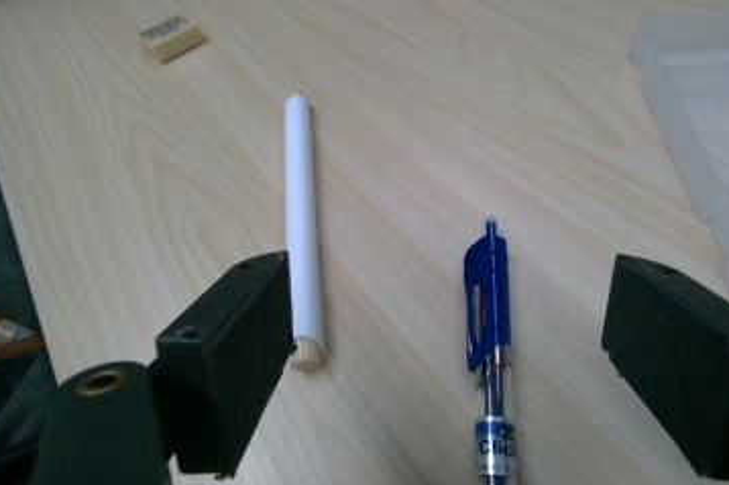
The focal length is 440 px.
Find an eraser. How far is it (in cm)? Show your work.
Location: (172, 35)
Endpoints: (147, 50), (195, 25)
Apparent size = sqrt((195 - 147)^2 + (50 - 25)^2) = 54 px
True size ≈ 3.4 cm
Distance = focal length * true size / apparent size = 440 * 3.4 / 54 = 27.7 cm
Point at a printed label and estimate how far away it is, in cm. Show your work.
Location: (493, 430)
Endpoints: (475, 446), (514, 446)
Apparent size = 514 - 475 = 39 px
True size ≈ 1.1 cm
Distance = focal length * true size / apparent size = 440 * 1.1 / 39 = 12.4 cm
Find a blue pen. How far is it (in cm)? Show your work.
Location: (487, 296)
Endpoints: (467, 356), (508, 354)
Apparent size = sqrt((508 - 467)^2 + (356 - 354)^2) = 41 px
True size ≈ 1.3 cm
Distance = focal length * true size / apparent size = 440 * 1.3 / 41 = 14.0 cm
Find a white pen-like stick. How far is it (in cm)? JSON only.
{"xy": [302, 231], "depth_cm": 17.8}
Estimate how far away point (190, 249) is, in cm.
18.9
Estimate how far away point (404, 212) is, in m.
0.190
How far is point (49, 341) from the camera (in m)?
0.169
